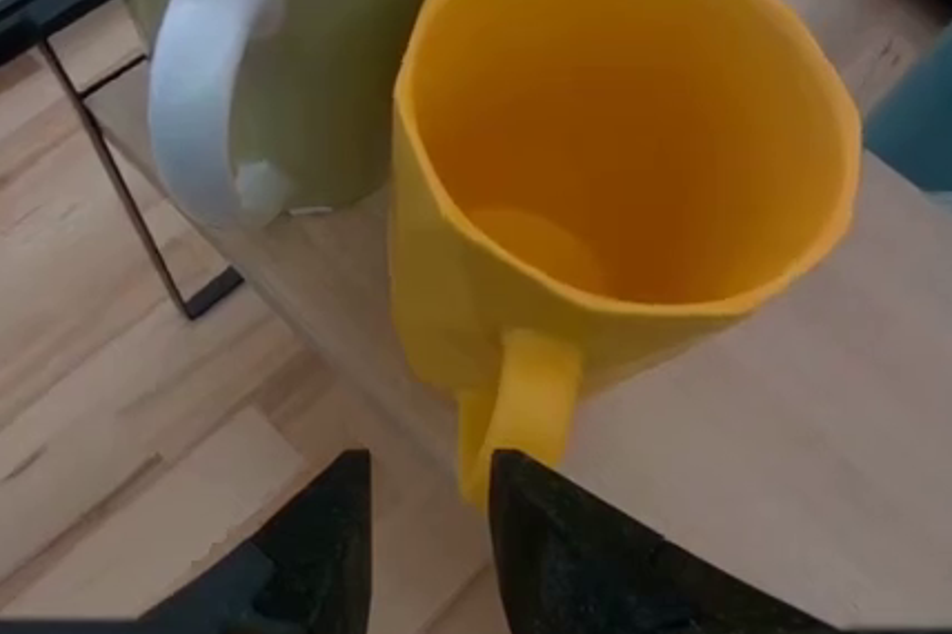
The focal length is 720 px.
(1) Which way to the handle near (x=227, y=3) from the tool tip, left or right?
Solution: Left
(2) What forward distance along the tool axis separates the fingertips from the handle near (x=227, y=3)? Answer in centimeters.
Solution: 4.8 centimetres
(3) Relative to the claw's center line in the wrist camera, how far up or down is the handle near (x=227, y=3)? Answer in centimeters.
Solution: Up by 7.2 centimetres
